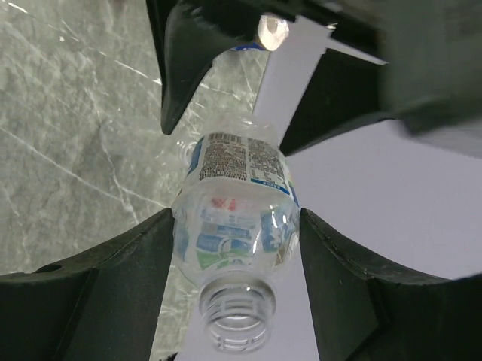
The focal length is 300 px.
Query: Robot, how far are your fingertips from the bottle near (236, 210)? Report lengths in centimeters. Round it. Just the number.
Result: 2
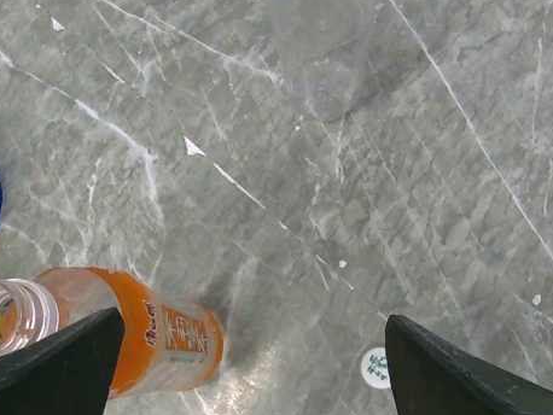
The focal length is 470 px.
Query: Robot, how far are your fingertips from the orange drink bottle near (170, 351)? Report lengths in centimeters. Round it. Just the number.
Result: 11
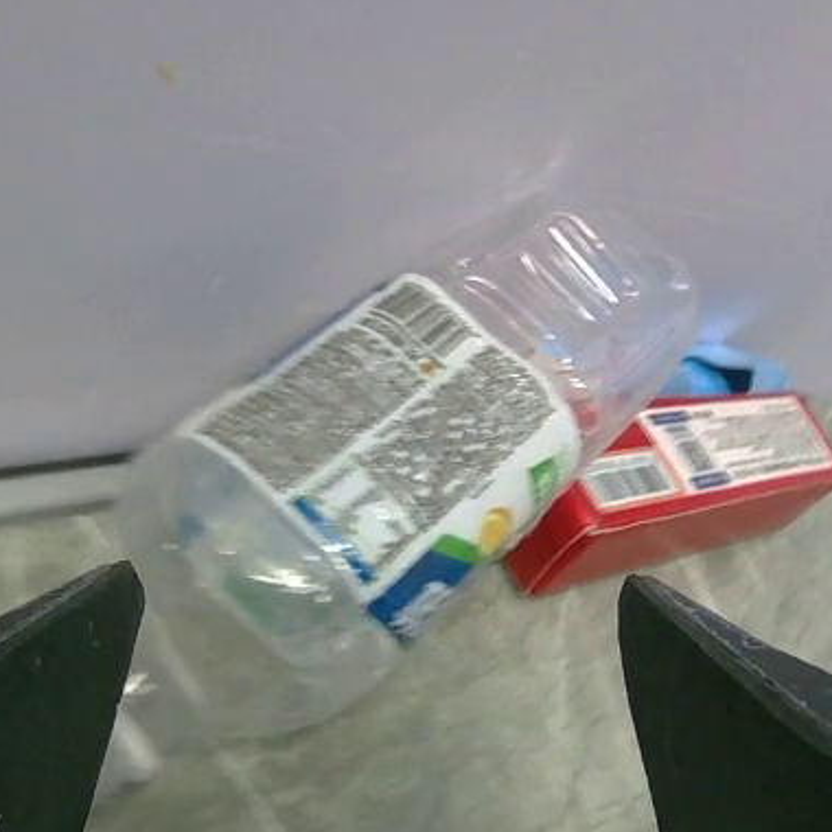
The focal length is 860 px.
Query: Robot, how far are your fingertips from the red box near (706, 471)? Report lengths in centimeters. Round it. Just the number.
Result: 19
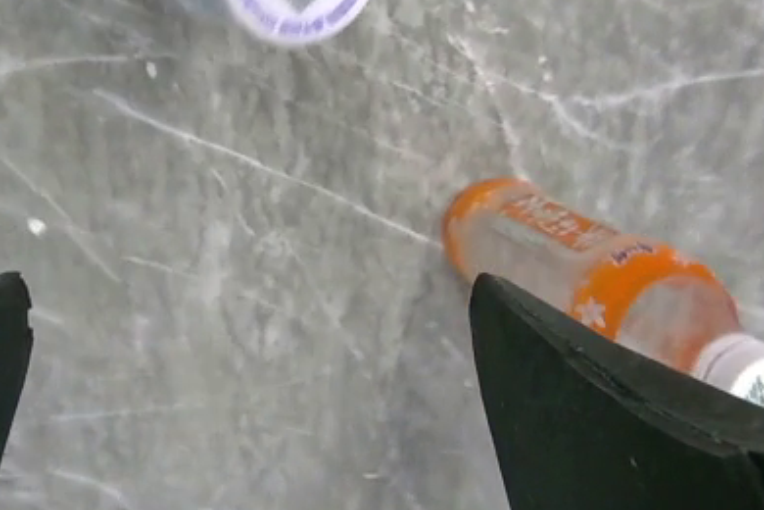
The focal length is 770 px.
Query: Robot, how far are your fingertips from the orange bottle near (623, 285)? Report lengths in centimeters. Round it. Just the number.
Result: 21
